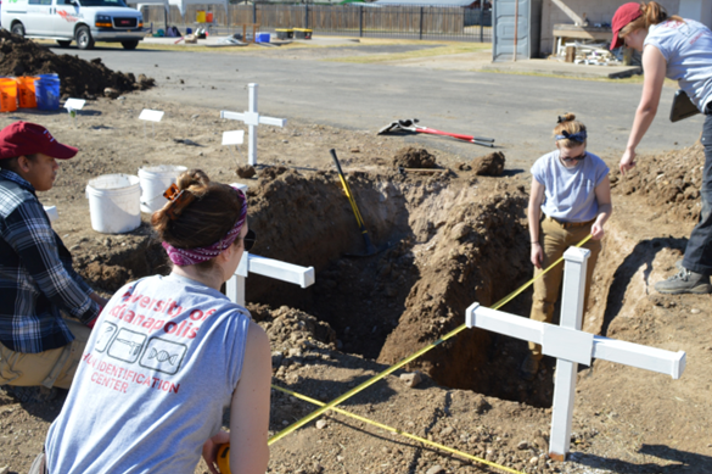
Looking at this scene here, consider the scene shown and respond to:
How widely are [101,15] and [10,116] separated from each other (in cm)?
1272

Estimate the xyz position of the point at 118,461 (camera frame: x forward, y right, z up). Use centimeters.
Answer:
(191, -61, -57)

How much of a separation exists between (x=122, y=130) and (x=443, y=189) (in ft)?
17.2

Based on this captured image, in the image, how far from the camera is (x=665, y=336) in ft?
14.8

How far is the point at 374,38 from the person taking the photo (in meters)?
36.3

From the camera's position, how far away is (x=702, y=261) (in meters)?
4.88

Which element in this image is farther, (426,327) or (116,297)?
(426,327)

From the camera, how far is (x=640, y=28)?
465 centimetres

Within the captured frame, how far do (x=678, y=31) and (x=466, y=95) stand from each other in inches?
399

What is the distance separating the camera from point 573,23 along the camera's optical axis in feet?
73.8

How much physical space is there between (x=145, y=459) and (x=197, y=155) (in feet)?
23.9

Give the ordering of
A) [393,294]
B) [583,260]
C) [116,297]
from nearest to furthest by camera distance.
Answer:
[116,297] < [583,260] < [393,294]

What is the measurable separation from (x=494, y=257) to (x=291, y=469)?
12.7 ft

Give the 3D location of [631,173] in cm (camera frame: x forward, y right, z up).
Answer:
(710, 285, 65)

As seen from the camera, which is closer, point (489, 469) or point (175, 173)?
point (489, 469)

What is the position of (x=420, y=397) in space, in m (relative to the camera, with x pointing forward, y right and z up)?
(3.84, 0.35, -0.86)

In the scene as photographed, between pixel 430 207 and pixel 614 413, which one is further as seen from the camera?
pixel 430 207

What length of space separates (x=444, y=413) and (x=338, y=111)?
910 centimetres

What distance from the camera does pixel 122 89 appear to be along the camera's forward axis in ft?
45.7

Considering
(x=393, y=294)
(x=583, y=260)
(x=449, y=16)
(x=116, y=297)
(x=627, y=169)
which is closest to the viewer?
(x=116, y=297)

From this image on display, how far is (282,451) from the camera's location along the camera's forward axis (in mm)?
3439

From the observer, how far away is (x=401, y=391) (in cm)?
392

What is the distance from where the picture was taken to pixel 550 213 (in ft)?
17.0
